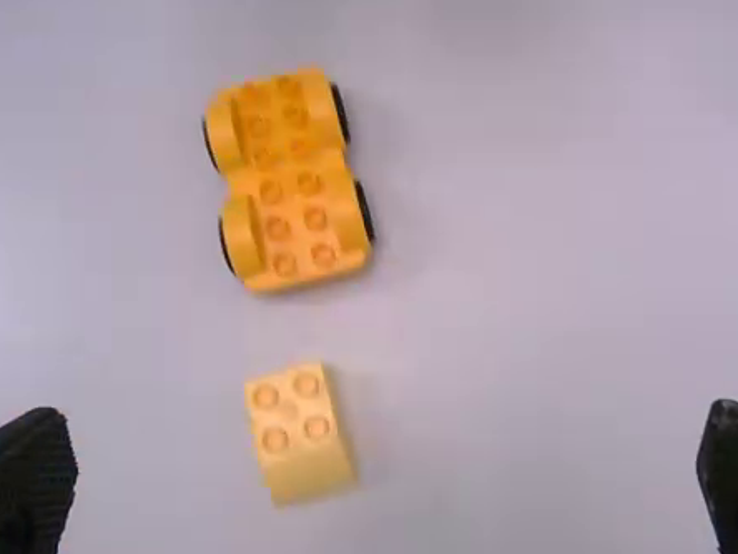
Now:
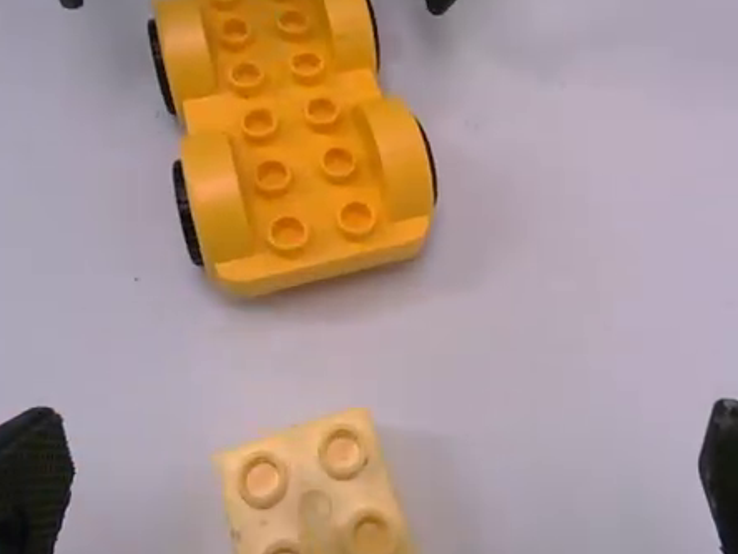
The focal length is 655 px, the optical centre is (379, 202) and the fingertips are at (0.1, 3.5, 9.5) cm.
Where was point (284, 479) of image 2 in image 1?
[276, 396]
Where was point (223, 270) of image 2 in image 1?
[248, 282]
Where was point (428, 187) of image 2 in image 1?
[362, 238]
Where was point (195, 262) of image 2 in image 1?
[233, 274]
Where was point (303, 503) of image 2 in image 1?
[285, 408]
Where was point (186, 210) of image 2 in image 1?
[225, 248]
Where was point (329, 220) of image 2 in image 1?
[306, 255]
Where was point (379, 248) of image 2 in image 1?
[337, 269]
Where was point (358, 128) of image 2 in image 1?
[325, 194]
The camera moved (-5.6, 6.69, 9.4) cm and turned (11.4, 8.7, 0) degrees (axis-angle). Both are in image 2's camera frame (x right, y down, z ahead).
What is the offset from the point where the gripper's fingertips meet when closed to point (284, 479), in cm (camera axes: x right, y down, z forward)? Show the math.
In image 1: (276, 396)
Lens distortion: small
With the camera's turn undone = (276, 396) rotated by (-11.4, -8.7, 0) degrees = (157, 560)
Shift in x = 157 - 284 = -127 px
Pixels from centre = 157 - 379 = -222 px
Depth = (focal length * move right - pixels from centre * move ahead) / shift = (655 * (-5.6) - (-222) * 9.4) / (-127) = (-3668 - (-2086.8)) / (-127) = -1581.2 / (-127) = 12.5 cm
Right of the camera = (x - centre x) * depth / focal length = (284 - 379) * 12.5 / 655 = -1.8 cm
Down from the camera = (y - centre y) * depth / focal length = (479 - 202) * 12.5 / 655 = 5.3 cm
Offset = (right, down, depth) - fingertips = (-1.8, 5.3, 12.5) - (0.1, 3.5, 9.5) = (-1.9, 1.8, 3.0) cm
If I closed now, would that point be between the fingertips? no
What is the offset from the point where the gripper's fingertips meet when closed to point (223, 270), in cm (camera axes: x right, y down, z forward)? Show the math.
In image 1: (248, 282)
Lens distortion: small
With the camera's turn undone = (248, 282) rotated by (-11.4, -8.7, 0) degrees = (131, 427)
Shift in y = 427 - 270 = 157 px
Pixels from centre = 427 - 202 = 225 px
Depth = (focal length * move down - pixels from centre * move ahead) / shift = (655 * 6.69 - 225 * 9.4) / 157 = (4381.95 - 2115) / 157 = 2266.95 / 157 = 14.4 cm
Right of the camera = (x - centre x) * depth / focal length = (223 - 379) * 14.4 / 655 = -3.4 cm
Down from the camera = (y - centre y) * depth / focal length = (270 - 202) * 14.4 / 655 = 1.5 cm
Offset = (right, down, depth) - fingertips = (-3.4, 1.5, 14.4) - (0.1, 3.5, 9.5) = (-3.5, -2.0, 4.9) cm
If I closed now, would that point be between the fingertips? no
